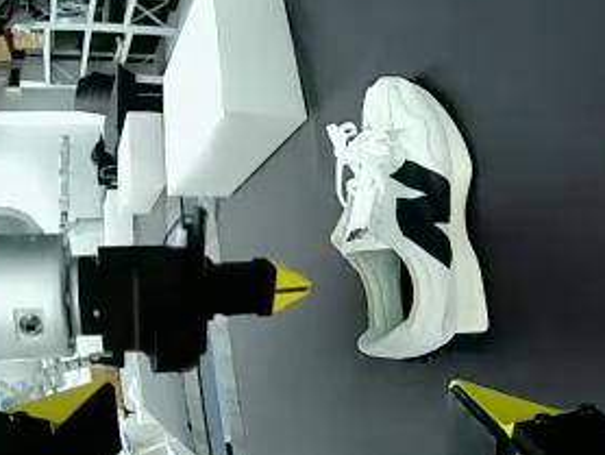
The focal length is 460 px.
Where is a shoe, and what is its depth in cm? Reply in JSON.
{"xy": [403, 225], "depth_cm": 39.3}
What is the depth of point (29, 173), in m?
4.398
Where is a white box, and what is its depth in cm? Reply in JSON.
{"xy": [233, 94], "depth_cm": 65.4}
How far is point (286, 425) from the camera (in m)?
0.801
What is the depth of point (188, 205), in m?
1.393
